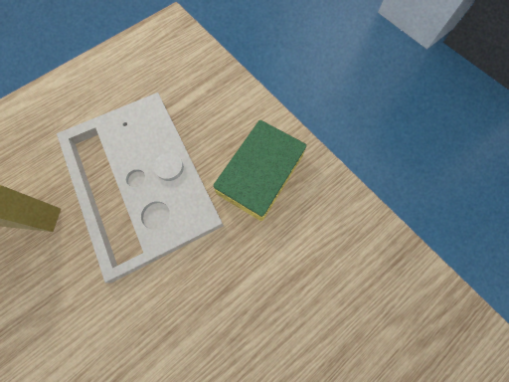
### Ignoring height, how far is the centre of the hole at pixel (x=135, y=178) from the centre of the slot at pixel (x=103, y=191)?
3.6 cm

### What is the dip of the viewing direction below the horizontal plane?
71 deg

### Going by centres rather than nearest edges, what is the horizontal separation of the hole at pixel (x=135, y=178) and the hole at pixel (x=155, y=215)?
5.0 cm

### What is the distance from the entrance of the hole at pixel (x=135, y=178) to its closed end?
0.6 cm

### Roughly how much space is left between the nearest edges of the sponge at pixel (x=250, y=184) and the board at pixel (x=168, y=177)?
0.8 cm

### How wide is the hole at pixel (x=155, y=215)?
3.0 cm

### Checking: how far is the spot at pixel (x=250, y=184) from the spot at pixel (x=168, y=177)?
8.9 cm

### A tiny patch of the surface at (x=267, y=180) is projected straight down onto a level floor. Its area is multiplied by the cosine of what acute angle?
0 deg

